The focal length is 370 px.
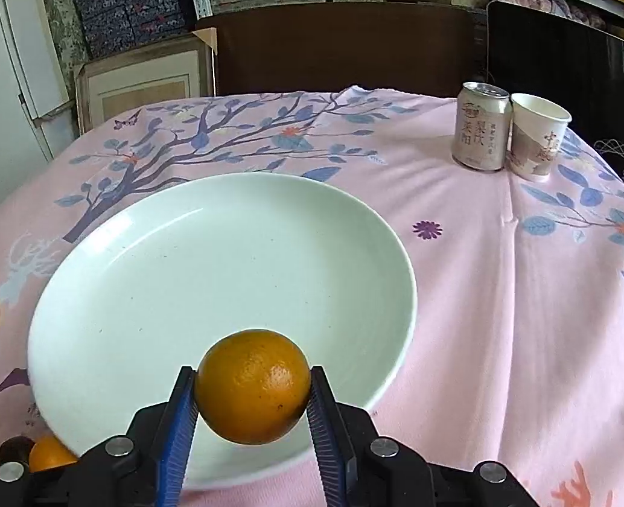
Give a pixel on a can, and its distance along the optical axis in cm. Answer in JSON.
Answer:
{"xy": [481, 126], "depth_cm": 35.3}

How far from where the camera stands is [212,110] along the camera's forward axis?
0.572m

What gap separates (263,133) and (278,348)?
0.429 metres

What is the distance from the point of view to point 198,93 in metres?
1.142

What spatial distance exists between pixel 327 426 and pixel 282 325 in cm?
14.9

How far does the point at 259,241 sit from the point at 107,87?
1313 mm

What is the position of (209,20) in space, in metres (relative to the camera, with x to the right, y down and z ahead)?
(-0.311, -0.806, 1.055)

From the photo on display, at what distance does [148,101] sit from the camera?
3.869 ft

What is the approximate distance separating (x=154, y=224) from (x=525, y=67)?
106.1 cm

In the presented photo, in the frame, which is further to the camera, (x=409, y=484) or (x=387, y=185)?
(x=387, y=185)

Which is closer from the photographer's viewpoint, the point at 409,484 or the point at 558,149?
the point at 409,484

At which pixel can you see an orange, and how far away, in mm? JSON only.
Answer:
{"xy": [254, 385], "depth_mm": 98}

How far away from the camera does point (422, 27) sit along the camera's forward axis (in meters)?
0.931

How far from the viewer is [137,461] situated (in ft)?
0.209

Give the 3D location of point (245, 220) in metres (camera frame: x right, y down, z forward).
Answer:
(-0.055, -0.028, 0.306)

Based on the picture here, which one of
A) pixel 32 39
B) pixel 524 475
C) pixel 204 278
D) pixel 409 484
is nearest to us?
pixel 409 484

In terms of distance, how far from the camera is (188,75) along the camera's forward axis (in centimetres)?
111.8

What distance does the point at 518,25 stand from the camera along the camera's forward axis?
0.775 meters

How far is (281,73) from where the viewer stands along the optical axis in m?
1.113
